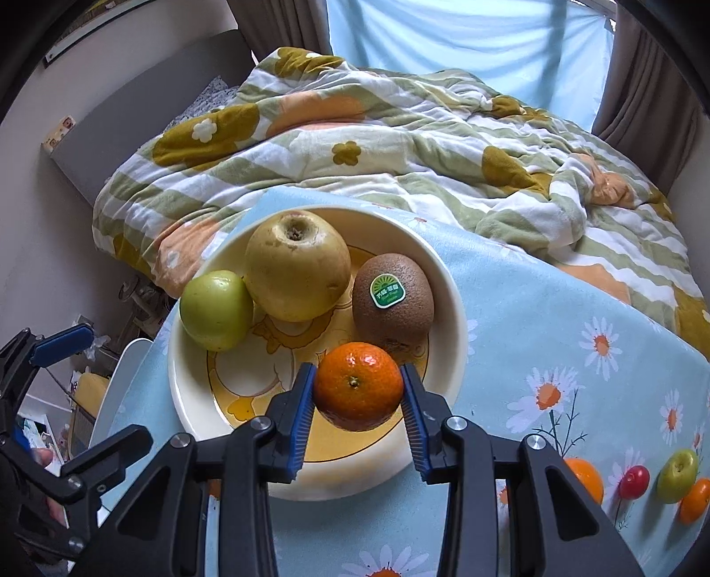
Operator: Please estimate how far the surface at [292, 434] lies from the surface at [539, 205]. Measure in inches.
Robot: 18.8 inches
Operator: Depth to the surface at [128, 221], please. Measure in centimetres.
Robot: 55.5 centimetres
